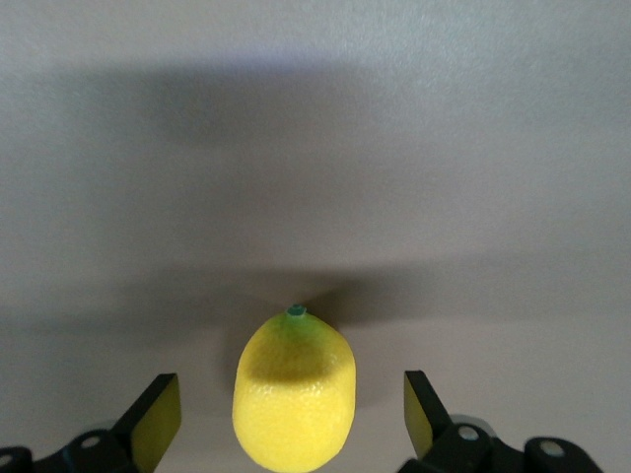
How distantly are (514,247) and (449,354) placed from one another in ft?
0.23

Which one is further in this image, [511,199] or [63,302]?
[63,302]

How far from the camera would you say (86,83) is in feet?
0.54

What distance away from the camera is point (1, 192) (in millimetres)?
183

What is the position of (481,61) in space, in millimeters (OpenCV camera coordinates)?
(67, -73, 156)

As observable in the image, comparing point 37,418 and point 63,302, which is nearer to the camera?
point 63,302

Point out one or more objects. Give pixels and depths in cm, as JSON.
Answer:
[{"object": "lemon", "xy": [294, 401], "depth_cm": 16.0}]

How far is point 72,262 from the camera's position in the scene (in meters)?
0.20

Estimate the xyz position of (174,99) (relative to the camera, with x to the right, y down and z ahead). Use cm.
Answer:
(-6.3, -6.0, 16.5)

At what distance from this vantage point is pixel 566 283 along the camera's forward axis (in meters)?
0.20

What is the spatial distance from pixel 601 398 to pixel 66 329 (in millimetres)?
313

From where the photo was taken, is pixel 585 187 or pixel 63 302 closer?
pixel 585 187

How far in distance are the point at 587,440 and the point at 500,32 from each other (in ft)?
0.81

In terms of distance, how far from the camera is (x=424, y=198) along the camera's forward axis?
179mm

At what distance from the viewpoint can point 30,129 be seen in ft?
0.56

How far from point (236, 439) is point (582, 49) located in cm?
27.7

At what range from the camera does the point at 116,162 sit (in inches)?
6.94

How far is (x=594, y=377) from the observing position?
0.22 meters
